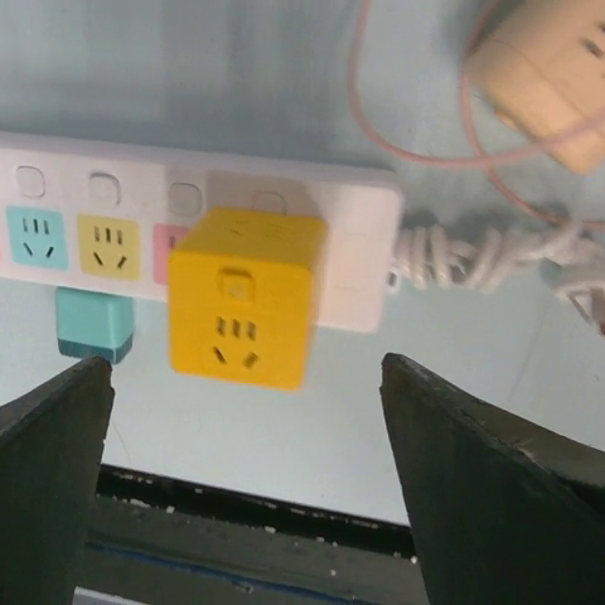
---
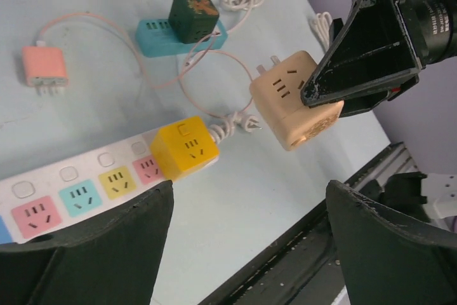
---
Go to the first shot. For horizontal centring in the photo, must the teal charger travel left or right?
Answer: Right.
